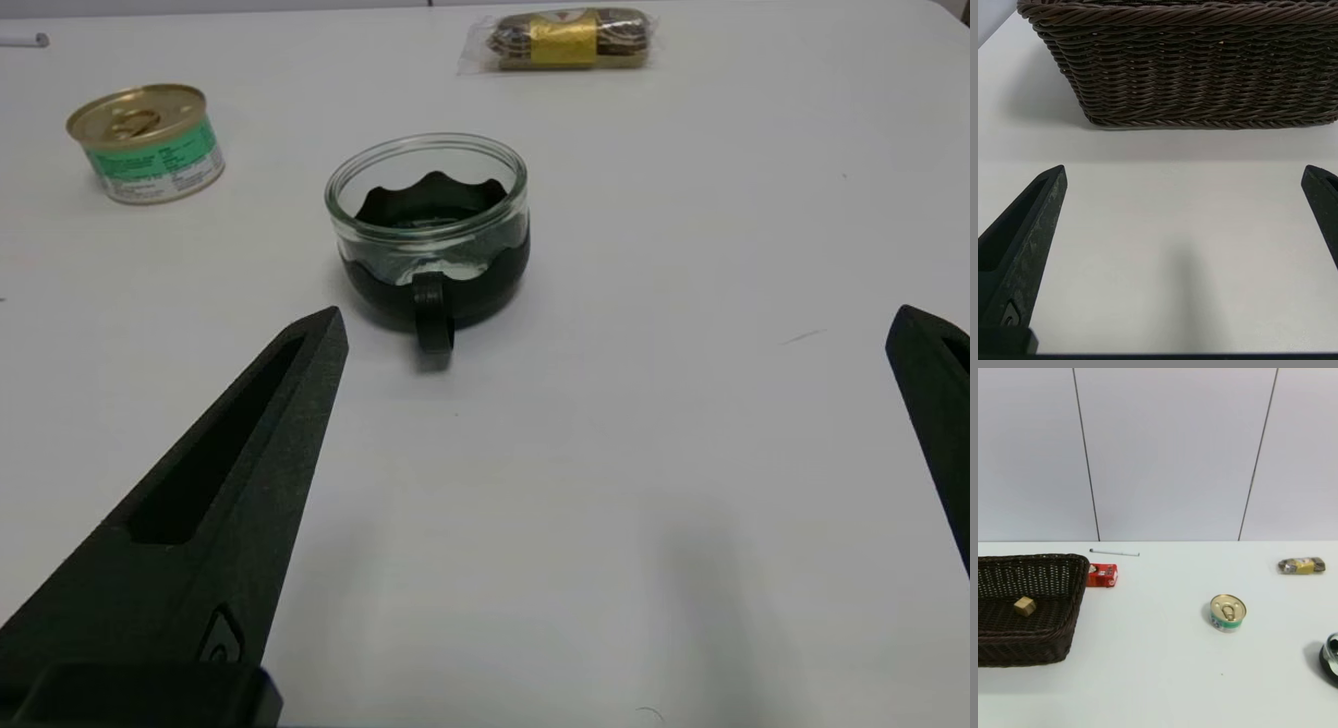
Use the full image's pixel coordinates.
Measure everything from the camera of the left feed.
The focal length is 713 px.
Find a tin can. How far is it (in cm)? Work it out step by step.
Location: (143, 143)
Edges: (91, 162), (210, 126)
Size in the image = sqrt((210 - 91)^2 + (162 - 126)^2) = 124 px
Physical size ≈ 6.4 cm
Depth = focal length * physical size / size in the image = 713 * 6.4 / 124 = 36.8 cm
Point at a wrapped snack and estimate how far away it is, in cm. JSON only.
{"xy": [566, 37], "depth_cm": 51.0}
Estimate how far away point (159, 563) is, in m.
0.081
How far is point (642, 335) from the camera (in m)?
0.310
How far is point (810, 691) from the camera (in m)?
0.201
